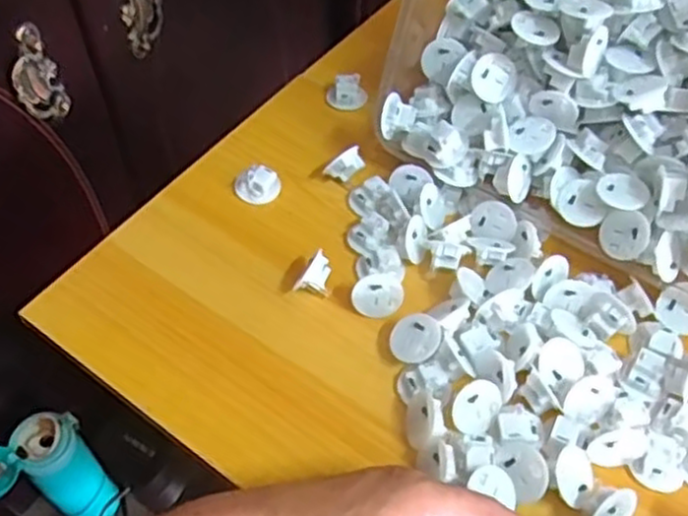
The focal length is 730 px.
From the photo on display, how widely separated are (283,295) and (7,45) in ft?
0.895

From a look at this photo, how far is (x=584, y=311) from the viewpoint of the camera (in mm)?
467

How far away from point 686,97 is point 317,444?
0.316 meters

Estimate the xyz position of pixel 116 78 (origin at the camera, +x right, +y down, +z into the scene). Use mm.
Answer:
(-198, -156, 636)

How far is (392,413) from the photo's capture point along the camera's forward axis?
444 millimetres

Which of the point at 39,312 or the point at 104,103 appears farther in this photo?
the point at 104,103

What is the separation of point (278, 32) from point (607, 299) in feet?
1.586

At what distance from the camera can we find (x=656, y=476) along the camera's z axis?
1.361 feet

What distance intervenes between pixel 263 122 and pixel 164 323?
19.0cm

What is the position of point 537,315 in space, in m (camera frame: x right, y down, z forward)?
(0.122, 0.036, 0.461)

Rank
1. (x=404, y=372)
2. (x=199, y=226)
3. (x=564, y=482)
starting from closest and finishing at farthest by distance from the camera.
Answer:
(x=564, y=482) → (x=404, y=372) → (x=199, y=226)

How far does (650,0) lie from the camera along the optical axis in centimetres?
45.1

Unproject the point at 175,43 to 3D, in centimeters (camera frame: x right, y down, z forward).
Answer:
(-15.2, -19.4, 66.3)

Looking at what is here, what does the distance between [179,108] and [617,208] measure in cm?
42.4

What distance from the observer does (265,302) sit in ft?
1.607

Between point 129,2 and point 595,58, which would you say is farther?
point 129,2

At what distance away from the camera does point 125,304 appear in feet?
1.552

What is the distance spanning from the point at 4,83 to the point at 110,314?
0.209m

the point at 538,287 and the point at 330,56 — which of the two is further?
the point at 330,56

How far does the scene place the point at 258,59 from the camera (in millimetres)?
771

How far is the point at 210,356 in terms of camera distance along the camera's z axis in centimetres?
46.3

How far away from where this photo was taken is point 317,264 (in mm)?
473

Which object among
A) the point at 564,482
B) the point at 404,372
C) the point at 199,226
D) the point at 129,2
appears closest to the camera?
the point at 564,482
